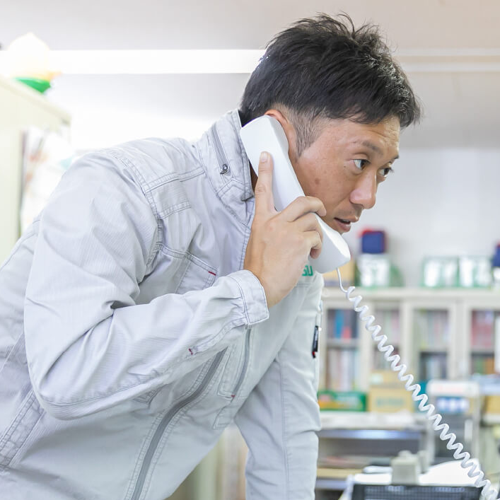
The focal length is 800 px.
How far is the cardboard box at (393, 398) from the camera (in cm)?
653.9
